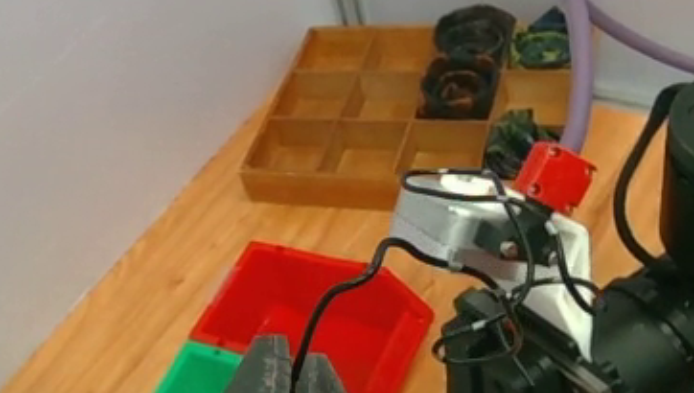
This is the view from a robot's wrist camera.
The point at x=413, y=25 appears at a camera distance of 101.8 cm.
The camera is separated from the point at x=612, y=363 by 31.0 cm.
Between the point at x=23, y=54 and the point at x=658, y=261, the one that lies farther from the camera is the point at x=23, y=54.
